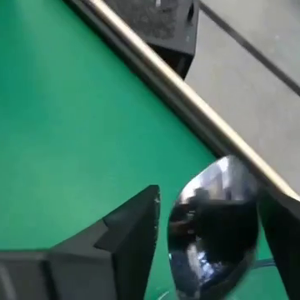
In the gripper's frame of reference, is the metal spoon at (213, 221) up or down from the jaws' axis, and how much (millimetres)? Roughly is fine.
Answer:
Down by 5mm.
